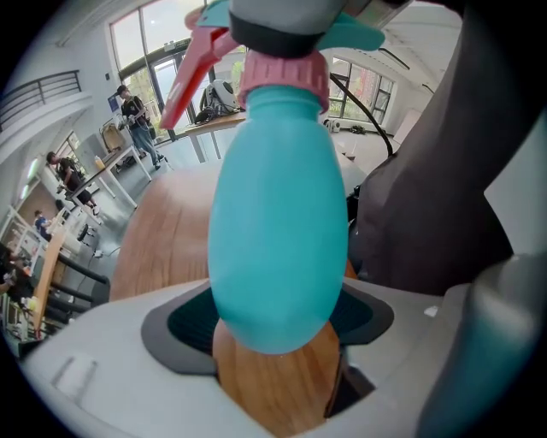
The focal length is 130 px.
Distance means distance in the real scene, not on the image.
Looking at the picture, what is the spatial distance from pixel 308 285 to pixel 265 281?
0.02 metres

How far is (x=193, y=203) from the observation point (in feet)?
1.13

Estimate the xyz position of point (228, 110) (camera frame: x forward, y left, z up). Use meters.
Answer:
(1.095, 0.466, 1.096)

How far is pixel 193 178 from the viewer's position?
42.4cm

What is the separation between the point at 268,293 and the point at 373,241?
193 mm

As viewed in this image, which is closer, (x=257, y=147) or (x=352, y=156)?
(x=257, y=147)

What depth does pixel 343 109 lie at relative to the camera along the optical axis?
133.07 inches

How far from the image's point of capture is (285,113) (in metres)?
0.06

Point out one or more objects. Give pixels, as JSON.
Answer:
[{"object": "pink collar", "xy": [282, 77]}]

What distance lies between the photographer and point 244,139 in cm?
5.8

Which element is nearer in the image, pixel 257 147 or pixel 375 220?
pixel 257 147

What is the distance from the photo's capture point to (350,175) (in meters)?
1.84

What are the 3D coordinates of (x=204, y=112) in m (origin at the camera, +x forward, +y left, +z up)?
(0.968, 0.663, 0.999)

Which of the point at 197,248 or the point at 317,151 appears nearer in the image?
the point at 317,151

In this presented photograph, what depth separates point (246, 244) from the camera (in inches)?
2.64

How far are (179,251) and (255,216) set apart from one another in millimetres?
286

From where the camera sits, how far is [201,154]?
107.5 centimetres

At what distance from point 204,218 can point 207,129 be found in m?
1.04
